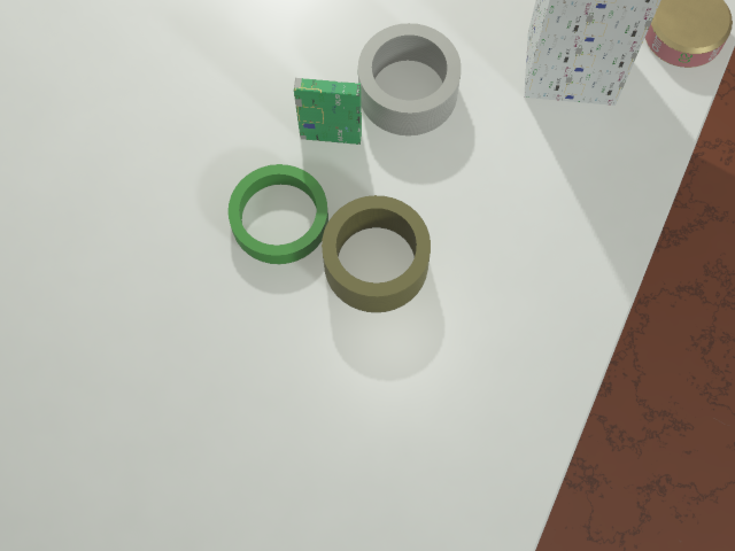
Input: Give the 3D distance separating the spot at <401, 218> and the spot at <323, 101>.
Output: 13.5 centimetres.
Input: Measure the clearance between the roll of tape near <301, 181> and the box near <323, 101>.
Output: 4.2 centimetres.
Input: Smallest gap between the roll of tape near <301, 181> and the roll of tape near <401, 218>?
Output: 0.8 centimetres.
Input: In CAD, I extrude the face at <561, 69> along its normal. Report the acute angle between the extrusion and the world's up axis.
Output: 90 deg.
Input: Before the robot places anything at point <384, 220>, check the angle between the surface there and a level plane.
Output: 90 deg.
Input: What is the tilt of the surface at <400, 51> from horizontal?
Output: 90 deg.
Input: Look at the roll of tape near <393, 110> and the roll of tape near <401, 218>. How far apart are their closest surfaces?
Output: 9.2 centimetres.
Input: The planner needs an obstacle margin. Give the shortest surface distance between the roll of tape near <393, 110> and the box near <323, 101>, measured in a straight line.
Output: 1.7 centimetres.
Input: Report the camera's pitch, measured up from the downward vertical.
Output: 20 deg.
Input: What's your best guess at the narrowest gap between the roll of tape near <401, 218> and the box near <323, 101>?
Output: 8.0 centimetres.
